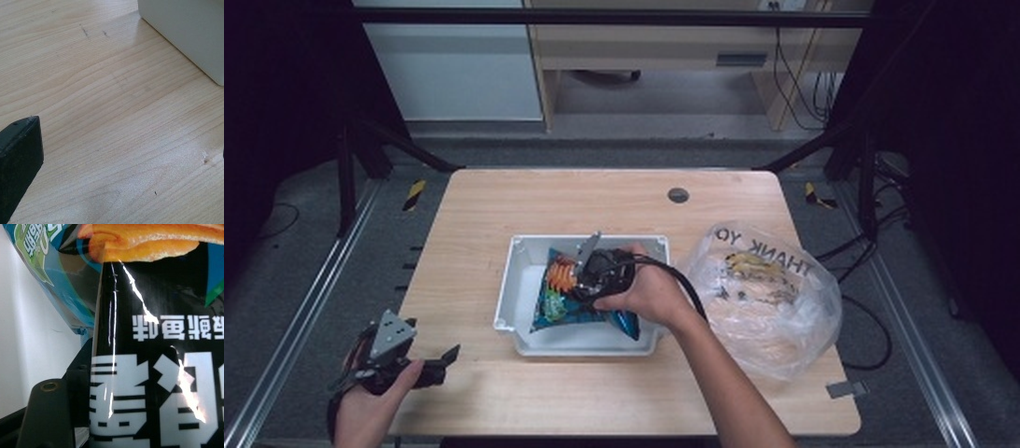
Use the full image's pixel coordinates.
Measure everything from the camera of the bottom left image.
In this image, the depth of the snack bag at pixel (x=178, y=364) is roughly 5.8 cm.
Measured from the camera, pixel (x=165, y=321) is 5.9 cm away.
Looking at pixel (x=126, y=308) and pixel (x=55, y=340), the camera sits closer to pixel (x=126, y=308).
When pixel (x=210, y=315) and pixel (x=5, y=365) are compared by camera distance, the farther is pixel (x=5, y=365).
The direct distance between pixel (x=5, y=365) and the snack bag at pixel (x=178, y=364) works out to 12.4 cm.
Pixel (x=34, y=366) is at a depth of 15.6 cm.
